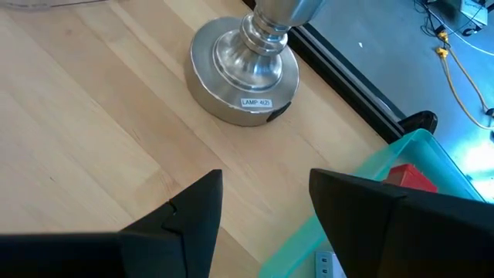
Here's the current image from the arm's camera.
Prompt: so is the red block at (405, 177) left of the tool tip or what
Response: no

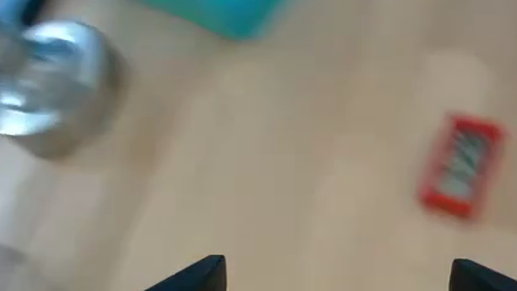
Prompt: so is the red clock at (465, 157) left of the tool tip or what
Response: no

